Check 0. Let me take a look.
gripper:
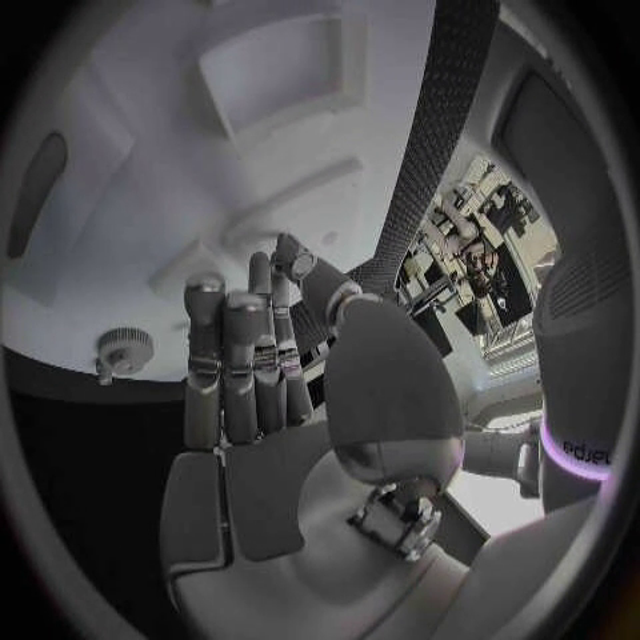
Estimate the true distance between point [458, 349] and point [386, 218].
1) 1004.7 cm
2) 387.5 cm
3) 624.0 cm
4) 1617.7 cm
2)
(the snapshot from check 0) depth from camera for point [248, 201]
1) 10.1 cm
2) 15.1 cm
1)
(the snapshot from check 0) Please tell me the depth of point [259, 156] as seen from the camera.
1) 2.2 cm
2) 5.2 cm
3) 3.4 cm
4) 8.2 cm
4)
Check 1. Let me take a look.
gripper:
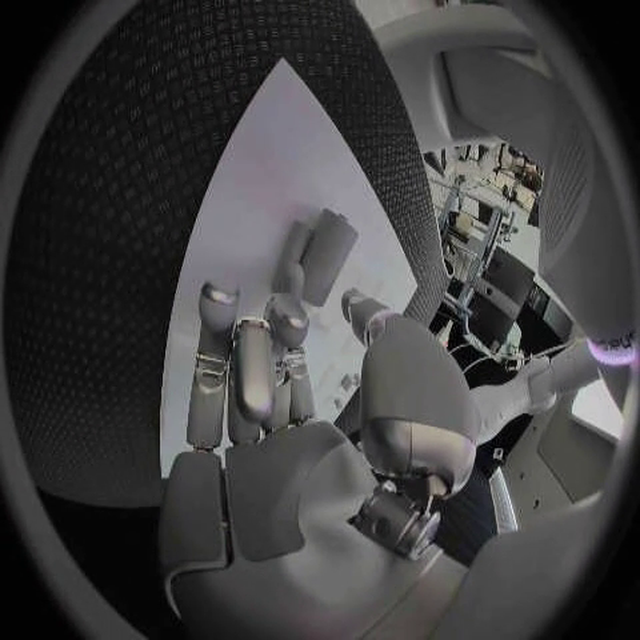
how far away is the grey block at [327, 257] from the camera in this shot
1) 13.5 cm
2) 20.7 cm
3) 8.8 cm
1)
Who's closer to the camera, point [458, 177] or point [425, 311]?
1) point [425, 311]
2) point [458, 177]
1)
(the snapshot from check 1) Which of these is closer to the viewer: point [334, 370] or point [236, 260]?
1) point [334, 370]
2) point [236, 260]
2)
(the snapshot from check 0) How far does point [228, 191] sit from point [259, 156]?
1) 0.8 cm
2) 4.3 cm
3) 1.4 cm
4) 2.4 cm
4)
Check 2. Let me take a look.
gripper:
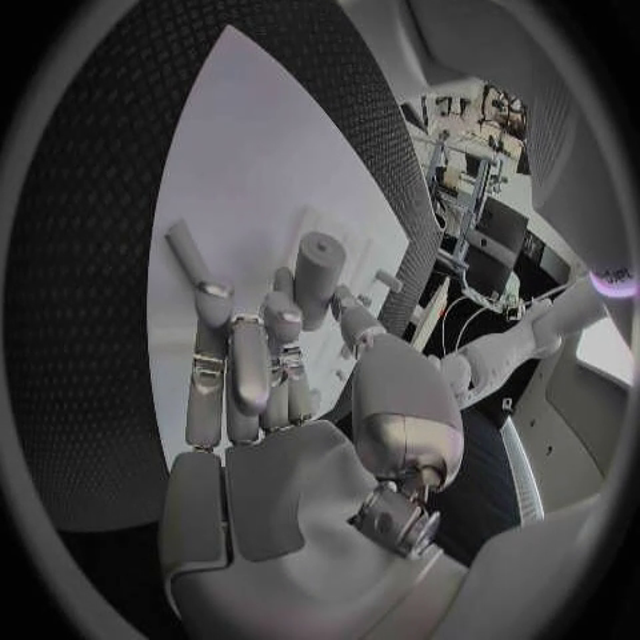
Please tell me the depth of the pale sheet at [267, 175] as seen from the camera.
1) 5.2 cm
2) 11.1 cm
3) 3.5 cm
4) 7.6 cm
2)
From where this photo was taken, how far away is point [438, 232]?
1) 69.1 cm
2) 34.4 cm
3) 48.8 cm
3)
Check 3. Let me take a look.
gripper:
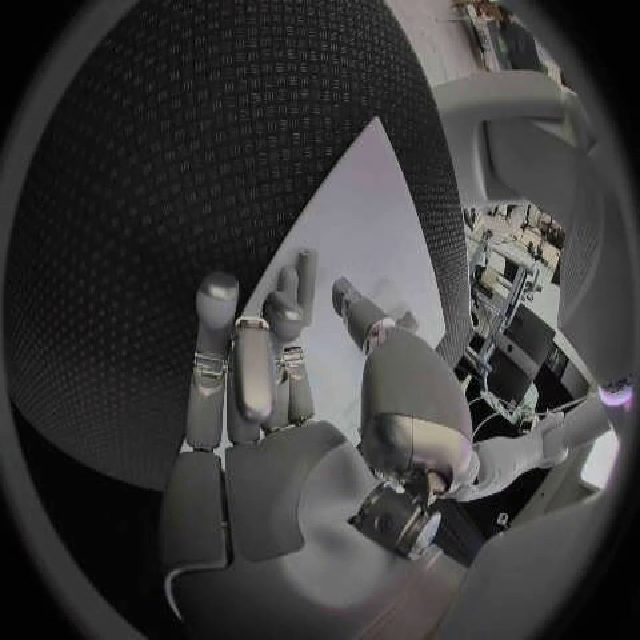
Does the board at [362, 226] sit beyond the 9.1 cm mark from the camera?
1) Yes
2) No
1)
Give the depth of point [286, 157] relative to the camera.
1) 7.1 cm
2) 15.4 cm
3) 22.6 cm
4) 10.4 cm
4)
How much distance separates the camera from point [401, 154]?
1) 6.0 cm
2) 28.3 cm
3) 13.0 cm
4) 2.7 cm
3)
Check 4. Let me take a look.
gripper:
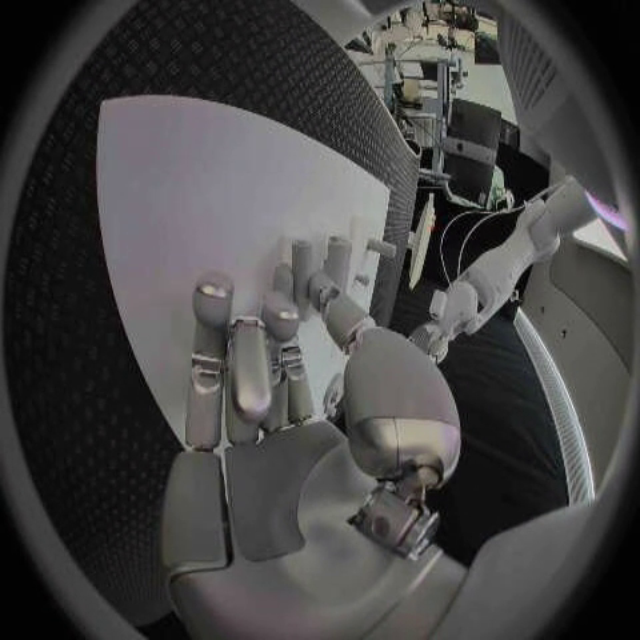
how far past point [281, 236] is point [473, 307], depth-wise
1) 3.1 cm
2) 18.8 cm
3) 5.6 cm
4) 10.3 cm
2)
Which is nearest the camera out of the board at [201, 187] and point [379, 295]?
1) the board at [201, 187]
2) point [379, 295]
1)
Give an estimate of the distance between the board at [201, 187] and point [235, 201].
2.2 cm
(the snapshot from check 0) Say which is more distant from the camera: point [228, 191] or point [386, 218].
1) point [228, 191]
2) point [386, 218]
2)
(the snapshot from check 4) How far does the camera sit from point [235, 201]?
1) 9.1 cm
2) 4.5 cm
1)
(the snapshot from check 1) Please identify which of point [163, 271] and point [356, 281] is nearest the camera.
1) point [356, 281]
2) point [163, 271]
2)
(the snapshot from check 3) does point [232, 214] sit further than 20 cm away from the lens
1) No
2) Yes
1)
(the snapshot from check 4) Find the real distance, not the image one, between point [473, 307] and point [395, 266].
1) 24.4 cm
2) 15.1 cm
1)
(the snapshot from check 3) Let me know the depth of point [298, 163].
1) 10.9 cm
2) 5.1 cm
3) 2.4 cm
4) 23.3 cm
1)
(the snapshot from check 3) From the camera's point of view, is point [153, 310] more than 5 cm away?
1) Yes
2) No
1)
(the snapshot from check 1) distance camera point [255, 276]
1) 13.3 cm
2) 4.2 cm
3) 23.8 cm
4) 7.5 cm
1)
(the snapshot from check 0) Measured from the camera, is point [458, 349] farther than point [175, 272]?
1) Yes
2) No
1)
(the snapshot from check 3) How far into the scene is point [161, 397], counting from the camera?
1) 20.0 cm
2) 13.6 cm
2)
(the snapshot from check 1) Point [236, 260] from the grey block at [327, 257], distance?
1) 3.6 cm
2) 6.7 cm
2)
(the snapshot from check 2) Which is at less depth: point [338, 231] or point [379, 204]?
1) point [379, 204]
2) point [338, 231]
2)
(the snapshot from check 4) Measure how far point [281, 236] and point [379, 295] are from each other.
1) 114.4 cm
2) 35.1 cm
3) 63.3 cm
2)
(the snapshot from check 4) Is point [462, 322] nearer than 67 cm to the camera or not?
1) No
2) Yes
2)
